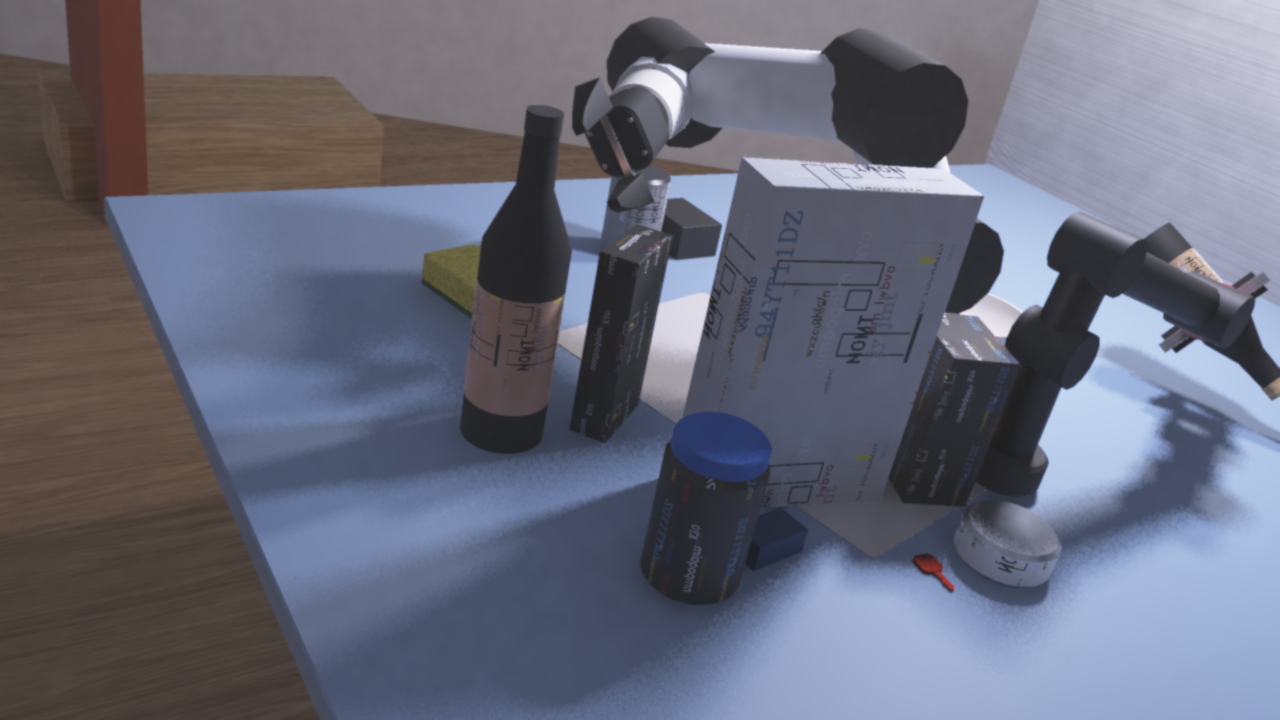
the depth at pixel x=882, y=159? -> 102.4 centimeters
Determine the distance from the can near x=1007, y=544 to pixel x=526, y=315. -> 44.7 centimeters
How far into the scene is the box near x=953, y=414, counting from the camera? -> 97.6 centimeters
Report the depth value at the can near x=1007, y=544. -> 93.0 centimeters
